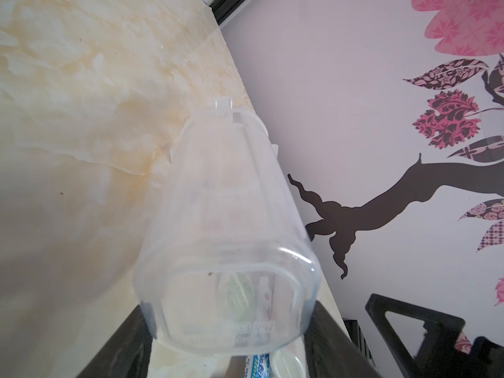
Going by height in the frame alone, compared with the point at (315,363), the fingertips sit higher.
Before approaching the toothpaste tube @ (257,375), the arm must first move 2.7 centimetres right and 11.5 centimetres down.
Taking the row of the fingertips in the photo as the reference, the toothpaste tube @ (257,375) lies below it.
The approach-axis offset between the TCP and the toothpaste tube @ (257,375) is 3.3 centimetres.
